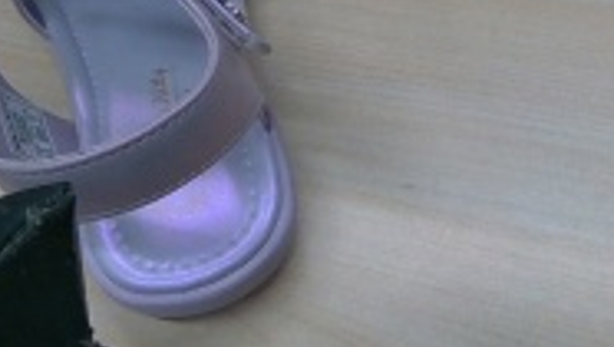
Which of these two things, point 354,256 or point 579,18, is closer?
point 354,256

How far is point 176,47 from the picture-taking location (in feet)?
0.665

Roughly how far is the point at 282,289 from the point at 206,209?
0.090 feet

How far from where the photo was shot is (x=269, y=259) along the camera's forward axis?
0.171 m

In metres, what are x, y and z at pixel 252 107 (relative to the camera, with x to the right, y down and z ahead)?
(-0.011, -0.014, 0.155)

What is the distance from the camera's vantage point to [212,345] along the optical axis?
0.174m

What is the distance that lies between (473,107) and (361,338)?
0.241 feet

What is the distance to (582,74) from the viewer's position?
0.664 feet

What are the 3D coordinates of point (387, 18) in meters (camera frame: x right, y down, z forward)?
(0.025, -0.048, 0.221)

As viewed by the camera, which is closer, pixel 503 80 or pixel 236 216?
pixel 236 216

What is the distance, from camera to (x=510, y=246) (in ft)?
0.584

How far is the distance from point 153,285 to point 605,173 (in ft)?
0.388

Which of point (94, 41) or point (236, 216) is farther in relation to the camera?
point (94, 41)

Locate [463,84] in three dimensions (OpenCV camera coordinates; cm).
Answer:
(4.5, -2.6, 20.5)

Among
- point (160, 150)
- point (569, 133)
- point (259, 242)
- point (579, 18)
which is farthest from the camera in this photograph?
point (579, 18)

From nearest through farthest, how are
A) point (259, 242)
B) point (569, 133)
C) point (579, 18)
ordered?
point (259, 242) → point (569, 133) → point (579, 18)

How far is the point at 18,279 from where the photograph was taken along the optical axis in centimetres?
7.7

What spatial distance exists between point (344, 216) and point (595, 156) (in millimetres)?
69

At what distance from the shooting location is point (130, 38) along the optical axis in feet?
0.682

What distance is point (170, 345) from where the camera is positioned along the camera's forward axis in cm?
17.5

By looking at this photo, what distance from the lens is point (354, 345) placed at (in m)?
0.170

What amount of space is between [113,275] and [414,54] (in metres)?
0.106

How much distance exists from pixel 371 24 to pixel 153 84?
6.9 centimetres
